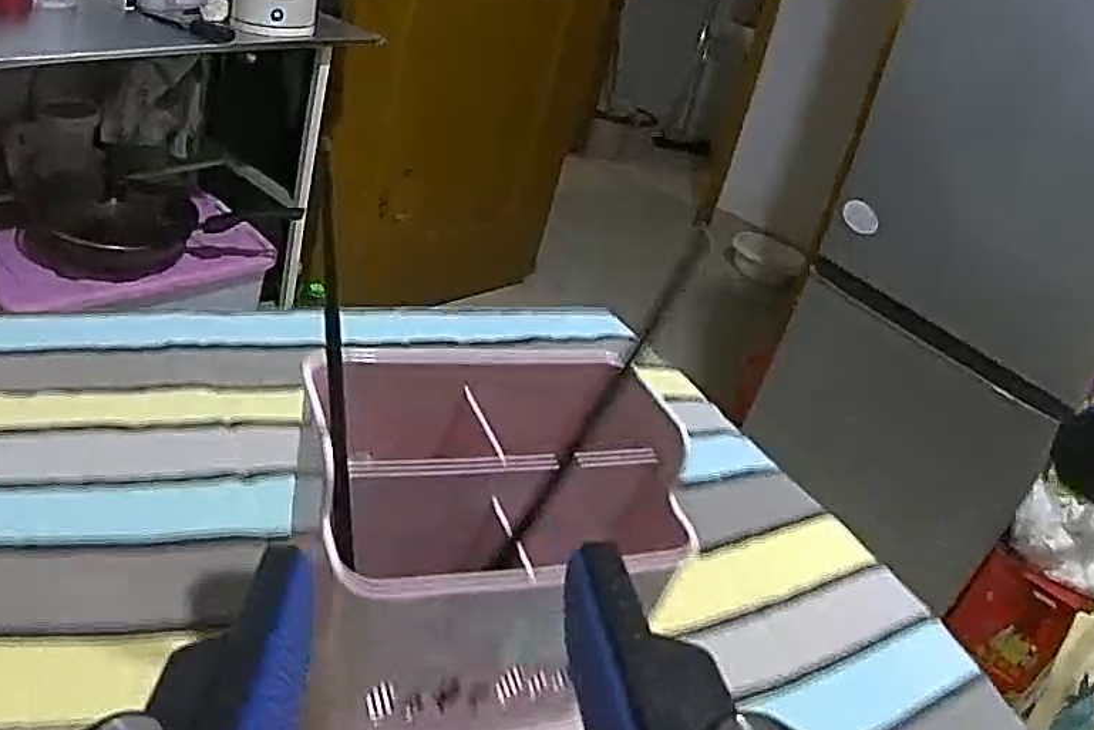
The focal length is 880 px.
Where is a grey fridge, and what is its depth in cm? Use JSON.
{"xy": [1059, 61], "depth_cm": 91.6}
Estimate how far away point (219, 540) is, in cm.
42.1
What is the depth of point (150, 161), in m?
1.61
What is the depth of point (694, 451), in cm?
57.2
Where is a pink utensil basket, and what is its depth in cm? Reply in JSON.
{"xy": [434, 646], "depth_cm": 30.8}
